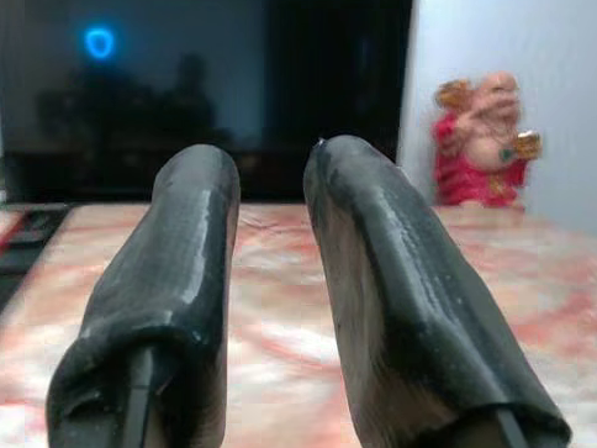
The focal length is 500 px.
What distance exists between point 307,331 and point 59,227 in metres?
0.499

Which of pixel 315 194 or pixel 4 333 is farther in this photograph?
pixel 4 333

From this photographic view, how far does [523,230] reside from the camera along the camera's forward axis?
36.54 inches

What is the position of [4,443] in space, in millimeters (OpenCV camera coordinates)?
(-187, 140, 304)

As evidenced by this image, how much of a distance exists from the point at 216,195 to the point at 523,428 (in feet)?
0.174

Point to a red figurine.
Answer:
(479,138)

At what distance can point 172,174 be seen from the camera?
81 millimetres

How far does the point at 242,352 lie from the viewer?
434 mm

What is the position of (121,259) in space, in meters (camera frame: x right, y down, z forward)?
(-0.026, 0.005, 0.072)

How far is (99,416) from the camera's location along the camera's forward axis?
0.066 metres

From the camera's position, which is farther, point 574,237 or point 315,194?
point 574,237

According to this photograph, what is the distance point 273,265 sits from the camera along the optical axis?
2.137ft

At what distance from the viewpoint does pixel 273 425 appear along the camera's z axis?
344 millimetres

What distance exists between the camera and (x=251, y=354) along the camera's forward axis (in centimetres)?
43.1

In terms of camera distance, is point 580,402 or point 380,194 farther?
point 580,402

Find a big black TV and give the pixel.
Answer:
[194,72]

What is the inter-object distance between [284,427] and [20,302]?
32.0 centimetres

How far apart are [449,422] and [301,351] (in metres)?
0.381

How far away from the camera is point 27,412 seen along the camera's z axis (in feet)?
1.097
